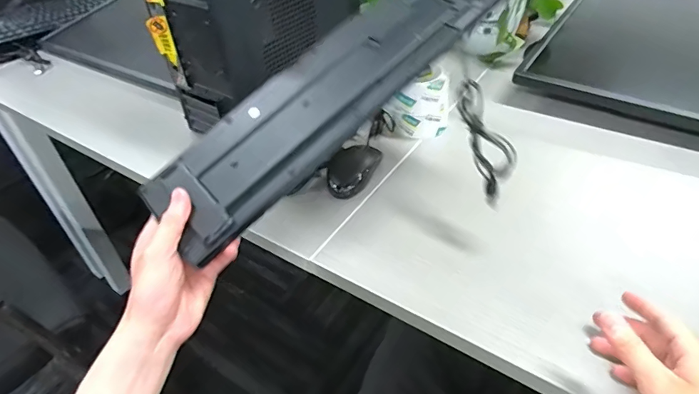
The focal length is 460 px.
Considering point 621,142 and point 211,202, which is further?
point 621,142

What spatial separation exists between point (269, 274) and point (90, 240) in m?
0.524

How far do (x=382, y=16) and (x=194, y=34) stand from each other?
290 mm

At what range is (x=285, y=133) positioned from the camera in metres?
0.451

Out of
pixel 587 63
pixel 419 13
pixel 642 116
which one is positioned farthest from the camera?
pixel 587 63

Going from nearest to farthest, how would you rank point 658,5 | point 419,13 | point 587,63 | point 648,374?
1. point 648,374
2. point 419,13
3. point 658,5
4. point 587,63

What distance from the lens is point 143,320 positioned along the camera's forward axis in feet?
1.305

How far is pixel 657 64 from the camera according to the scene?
1.052 meters

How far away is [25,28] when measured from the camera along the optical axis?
3.620 ft

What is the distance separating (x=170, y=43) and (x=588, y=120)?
675 mm

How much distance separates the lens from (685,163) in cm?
65.0

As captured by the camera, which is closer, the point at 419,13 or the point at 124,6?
the point at 419,13

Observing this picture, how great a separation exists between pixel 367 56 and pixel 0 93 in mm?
980

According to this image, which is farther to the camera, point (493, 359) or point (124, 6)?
point (124, 6)

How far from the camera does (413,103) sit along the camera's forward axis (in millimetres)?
683

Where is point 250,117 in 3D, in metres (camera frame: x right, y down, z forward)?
(-0.104, -0.085, 0.479)

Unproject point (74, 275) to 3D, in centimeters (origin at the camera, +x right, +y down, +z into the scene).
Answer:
(-84.6, 23.9, 143.1)

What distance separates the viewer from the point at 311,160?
439mm

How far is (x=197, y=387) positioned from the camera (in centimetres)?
120.6

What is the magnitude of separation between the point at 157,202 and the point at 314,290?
0.957 meters

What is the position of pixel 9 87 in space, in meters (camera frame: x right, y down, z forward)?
(-0.767, -0.249, 1.026)

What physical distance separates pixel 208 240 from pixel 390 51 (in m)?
0.263

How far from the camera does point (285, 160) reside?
0.435 meters
